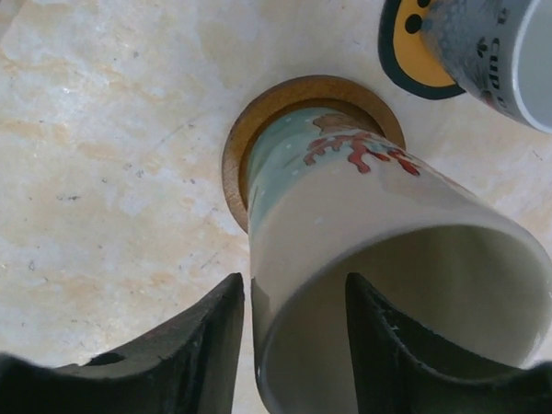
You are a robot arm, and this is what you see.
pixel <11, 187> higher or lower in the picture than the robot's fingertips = higher
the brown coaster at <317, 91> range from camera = 212 millimeters
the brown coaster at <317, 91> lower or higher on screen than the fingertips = higher
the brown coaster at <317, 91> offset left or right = 11 millimeters to the right
